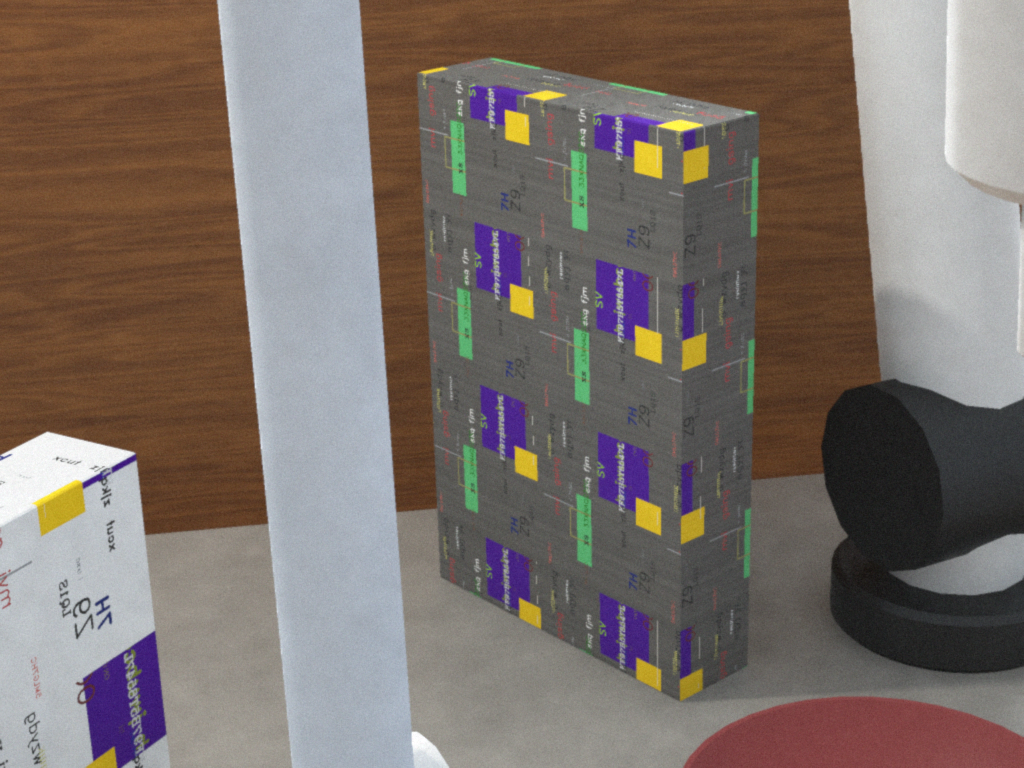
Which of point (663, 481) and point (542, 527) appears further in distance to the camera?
point (542, 527)

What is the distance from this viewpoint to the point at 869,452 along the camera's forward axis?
1.024 metres

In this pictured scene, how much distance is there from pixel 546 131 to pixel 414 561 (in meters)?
0.324

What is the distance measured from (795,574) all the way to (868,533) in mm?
104

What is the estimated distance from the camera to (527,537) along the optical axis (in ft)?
3.495

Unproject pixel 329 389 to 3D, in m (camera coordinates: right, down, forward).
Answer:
(-0.059, 0.002, 0.605)

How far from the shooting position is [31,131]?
118.1cm

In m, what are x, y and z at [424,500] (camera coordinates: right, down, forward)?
(-0.061, 0.082, 1.315)

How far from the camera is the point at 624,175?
3.038 ft

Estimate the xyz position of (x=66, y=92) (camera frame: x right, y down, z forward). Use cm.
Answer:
(-27.9, -18.3, 117.5)

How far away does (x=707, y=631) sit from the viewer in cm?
100.1

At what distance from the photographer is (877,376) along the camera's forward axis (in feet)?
4.377

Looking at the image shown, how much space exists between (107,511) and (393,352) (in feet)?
1.430

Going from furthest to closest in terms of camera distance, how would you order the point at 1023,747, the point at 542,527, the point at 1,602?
the point at 542,527 > the point at 1023,747 > the point at 1,602

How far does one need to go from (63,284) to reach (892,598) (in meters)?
0.565

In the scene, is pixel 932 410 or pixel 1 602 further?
pixel 932 410

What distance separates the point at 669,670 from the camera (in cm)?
100.1

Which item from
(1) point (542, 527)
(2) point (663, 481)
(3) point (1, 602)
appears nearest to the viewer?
(3) point (1, 602)

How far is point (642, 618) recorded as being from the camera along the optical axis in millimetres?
1007

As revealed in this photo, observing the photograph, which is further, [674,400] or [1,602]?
[674,400]

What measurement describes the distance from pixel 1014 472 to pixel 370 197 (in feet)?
1.685

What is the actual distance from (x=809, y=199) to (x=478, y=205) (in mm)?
341

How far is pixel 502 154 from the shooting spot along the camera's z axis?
0.993 m
